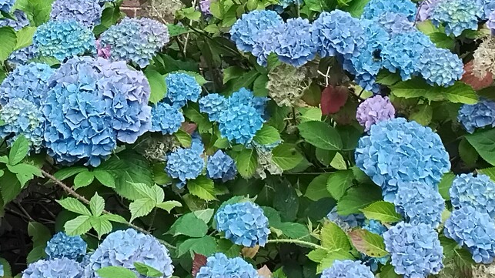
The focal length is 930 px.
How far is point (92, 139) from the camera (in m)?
1.660
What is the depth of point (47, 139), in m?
1.666
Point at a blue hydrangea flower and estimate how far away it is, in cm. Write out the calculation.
Pixel: (94, 109)
Endpoints: (45, 148), (141, 72)
Size in the image = √((141 - 45)² + (148 - 72)²) = 122 px
Actual size ≈ 21.9 cm
Distance from the camera = focal length × actual size / size in the image = 930 × 21.9 / 122 = 166.9 cm
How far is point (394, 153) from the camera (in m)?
1.582
